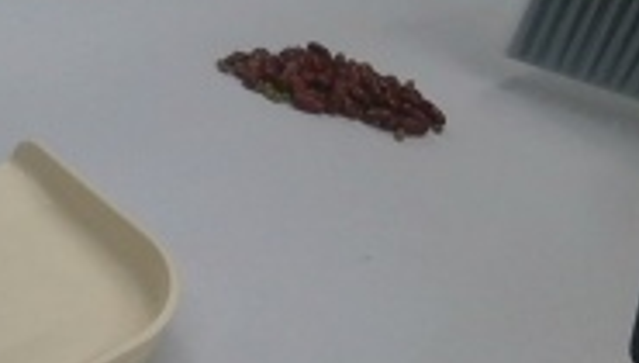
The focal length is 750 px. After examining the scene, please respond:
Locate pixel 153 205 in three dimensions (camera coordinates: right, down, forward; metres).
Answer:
(-0.063, 0.009, 0.276)

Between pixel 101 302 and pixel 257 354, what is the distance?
0.051 metres

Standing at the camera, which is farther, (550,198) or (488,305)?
(550,198)

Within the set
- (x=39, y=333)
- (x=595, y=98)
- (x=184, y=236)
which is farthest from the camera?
(x=595, y=98)

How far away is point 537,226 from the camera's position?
0.348 m

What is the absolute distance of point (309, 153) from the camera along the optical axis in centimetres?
34.2

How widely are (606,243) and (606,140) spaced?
0.112 metres

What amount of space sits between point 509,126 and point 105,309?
271mm

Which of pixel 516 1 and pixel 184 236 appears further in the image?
pixel 516 1

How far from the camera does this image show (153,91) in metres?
0.345

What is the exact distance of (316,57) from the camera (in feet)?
1.350

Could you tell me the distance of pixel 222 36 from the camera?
41.7 centimetres

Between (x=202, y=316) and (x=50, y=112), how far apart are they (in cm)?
12.6

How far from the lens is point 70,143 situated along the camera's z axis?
0.292 meters

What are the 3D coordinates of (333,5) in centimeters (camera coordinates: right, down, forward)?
(0.7, -11.6, 50.8)

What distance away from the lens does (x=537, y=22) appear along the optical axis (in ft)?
1.481

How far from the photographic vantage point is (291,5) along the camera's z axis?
487mm

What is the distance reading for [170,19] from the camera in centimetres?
41.8

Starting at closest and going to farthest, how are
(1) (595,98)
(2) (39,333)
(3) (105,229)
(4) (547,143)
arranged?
(2) (39,333) → (3) (105,229) → (4) (547,143) → (1) (595,98)

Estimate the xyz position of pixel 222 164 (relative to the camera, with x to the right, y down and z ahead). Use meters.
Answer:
(-0.041, -0.007, 0.313)

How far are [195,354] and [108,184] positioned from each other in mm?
86

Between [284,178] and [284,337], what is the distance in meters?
0.093

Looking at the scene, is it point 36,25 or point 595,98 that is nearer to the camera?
point 36,25
